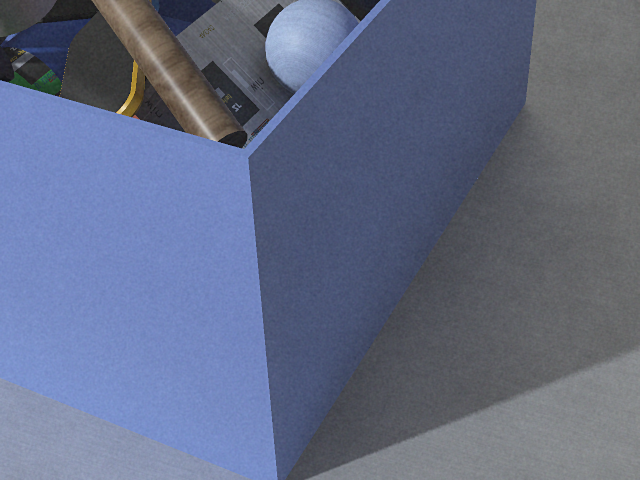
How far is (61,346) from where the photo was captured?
0.606 meters

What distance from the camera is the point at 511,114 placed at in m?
0.829

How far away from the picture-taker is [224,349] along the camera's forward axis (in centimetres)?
53.8

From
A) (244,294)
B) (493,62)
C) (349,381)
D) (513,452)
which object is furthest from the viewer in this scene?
(493,62)

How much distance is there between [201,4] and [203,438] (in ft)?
1.522

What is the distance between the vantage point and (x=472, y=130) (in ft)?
2.439

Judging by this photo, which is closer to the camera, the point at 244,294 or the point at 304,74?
the point at 244,294

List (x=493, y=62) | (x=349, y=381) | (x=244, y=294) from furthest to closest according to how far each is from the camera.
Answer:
(x=493, y=62)
(x=349, y=381)
(x=244, y=294)

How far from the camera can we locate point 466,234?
745 mm

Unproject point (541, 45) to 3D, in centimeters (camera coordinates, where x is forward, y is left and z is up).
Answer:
(92.2, -18.3, 16.0)

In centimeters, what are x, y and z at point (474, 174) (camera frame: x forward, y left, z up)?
(78.0, -10.8, 4.6)

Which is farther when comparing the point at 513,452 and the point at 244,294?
the point at 513,452

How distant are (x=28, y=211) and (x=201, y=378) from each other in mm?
119

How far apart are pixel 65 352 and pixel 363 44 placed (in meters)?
0.236

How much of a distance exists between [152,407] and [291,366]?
91 mm

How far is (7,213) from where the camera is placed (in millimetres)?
552

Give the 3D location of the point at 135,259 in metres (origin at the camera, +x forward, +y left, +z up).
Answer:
(0.527, 0.087, -0.009)

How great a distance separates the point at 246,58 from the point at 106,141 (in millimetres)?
176

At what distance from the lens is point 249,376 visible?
54.2cm

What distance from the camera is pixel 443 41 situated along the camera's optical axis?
24.99 inches

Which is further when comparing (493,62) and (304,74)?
(493,62)

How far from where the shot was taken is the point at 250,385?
546 mm

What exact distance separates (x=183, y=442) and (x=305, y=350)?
9.4 centimetres
